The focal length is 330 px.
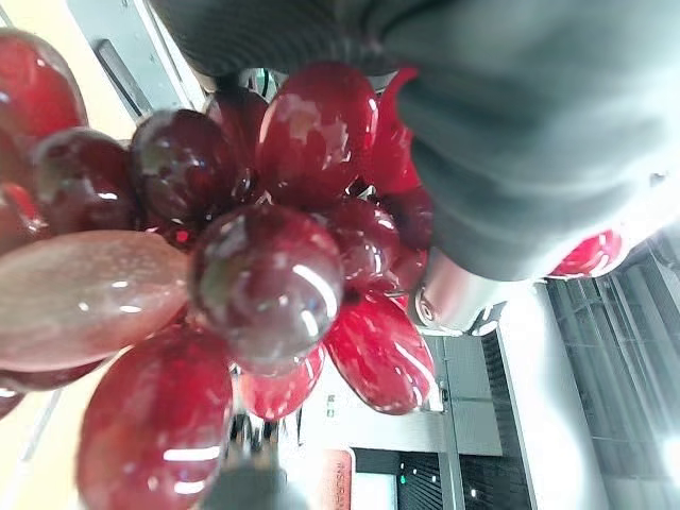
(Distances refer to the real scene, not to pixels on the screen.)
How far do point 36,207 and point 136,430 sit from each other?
49mm

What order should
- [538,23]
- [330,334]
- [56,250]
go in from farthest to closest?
[330,334] > [56,250] > [538,23]

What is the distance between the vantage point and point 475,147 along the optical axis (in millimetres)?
51

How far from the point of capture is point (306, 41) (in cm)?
6.9

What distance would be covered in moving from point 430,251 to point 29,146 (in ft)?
0.300

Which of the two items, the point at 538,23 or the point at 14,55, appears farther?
the point at 14,55

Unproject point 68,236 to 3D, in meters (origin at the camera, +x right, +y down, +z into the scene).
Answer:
(-0.052, -0.007, 0.062)

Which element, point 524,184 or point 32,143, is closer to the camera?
point 524,184

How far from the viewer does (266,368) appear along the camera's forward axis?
0.062 m

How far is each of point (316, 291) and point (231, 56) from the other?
0.060 metres

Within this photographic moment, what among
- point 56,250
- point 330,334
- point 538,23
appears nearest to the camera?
point 538,23

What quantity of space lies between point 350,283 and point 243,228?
0.031m

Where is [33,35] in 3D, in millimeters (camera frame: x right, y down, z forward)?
(-69, -53, 72)

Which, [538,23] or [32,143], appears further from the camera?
[32,143]

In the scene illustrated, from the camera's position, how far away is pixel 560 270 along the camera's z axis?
10.3cm

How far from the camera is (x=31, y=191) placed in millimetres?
69

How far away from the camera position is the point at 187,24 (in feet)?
0.221

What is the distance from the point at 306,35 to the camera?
6.7cm

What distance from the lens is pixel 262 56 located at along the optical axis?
0.075 metres

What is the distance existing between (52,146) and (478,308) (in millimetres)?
101

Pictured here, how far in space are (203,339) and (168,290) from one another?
1.2cm

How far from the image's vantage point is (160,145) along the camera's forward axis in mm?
64

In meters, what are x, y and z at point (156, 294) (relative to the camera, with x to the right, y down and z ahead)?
(-0.034, 0.004, 0.060)
